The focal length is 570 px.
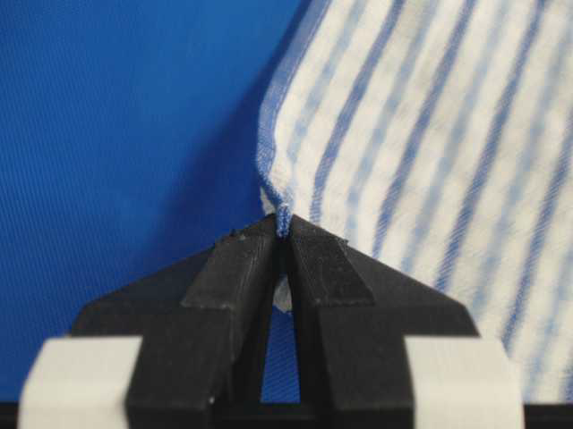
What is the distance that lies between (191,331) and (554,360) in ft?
0.51

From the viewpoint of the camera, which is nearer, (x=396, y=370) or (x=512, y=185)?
(x=396, y=370)

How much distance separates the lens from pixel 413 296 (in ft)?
0.32

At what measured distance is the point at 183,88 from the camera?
203mm

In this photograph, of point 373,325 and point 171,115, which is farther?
point 171,115

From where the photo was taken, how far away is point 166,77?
20.3 cm

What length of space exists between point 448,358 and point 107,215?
144mm

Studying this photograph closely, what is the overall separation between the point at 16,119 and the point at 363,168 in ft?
0.40

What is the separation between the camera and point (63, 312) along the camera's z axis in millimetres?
182

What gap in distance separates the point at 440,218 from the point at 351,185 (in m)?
0.03

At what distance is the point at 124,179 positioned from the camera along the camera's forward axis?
19.4 cm

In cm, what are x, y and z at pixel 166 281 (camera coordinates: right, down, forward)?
(-2.0, 1.3, 10.4)

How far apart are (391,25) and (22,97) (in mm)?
138

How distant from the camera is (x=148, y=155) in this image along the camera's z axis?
196 millimetres

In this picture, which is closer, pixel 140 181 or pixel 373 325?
pixel 373 325

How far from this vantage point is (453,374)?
0.223ft

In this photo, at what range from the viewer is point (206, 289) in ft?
0.33

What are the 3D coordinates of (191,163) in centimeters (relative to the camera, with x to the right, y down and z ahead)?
(-2.9, -1.7, 19.6)

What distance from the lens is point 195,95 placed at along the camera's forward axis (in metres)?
0.20

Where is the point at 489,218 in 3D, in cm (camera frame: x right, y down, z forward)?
(7.6, 0.3, 20.2)
